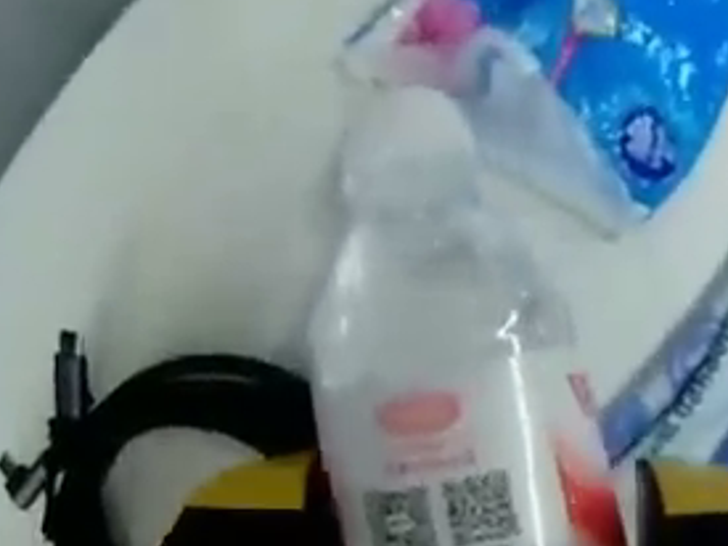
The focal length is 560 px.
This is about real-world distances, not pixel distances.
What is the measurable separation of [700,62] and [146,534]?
0.711 feet

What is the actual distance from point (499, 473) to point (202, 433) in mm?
99

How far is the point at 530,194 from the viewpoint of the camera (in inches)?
5.94

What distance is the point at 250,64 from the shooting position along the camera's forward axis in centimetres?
17.6

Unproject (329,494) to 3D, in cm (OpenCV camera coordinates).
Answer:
(-0.8, 4.3, 10.5)

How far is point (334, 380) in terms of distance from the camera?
100 mm

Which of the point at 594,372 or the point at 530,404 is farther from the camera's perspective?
the point at 594,372

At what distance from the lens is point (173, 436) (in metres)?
0.15

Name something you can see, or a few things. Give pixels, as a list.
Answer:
- cable coil (162, 441)
- water bottle (461, 520)

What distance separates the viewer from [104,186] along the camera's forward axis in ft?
0.58

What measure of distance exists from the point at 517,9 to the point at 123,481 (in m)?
0.18

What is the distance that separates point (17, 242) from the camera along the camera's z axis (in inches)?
7.06

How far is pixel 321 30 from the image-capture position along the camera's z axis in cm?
17.4

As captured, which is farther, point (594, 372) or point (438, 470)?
point (594, 372)

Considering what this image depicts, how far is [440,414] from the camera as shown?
0.287ft

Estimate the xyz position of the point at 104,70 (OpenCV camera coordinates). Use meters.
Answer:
(-0.101, -0.072, 0.188)

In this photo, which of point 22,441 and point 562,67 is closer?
point 562,67

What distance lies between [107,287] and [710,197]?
0.616 ft
